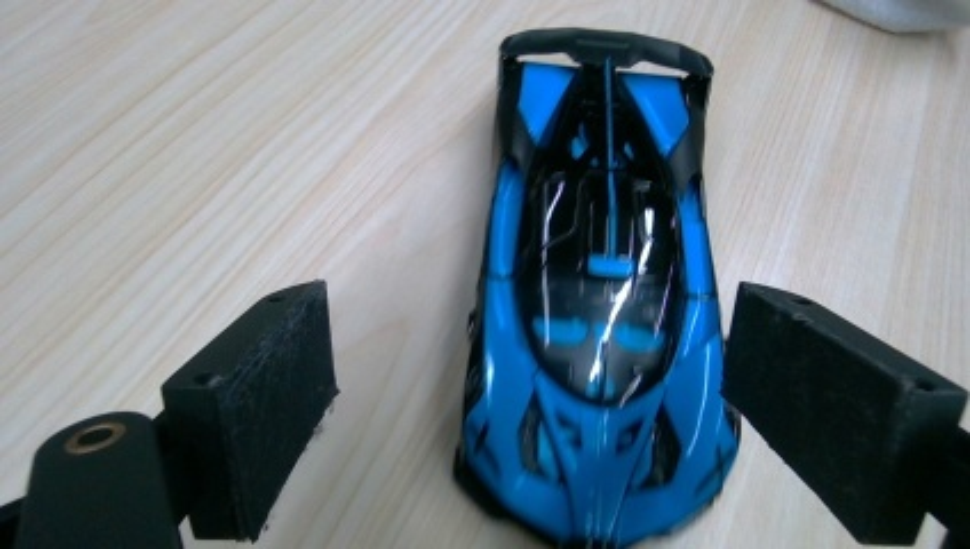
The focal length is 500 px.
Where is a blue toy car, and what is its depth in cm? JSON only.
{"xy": [598, 449], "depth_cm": 11.8}
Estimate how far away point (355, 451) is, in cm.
13.5
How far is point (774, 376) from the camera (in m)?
0.083
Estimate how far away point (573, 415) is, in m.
0.120
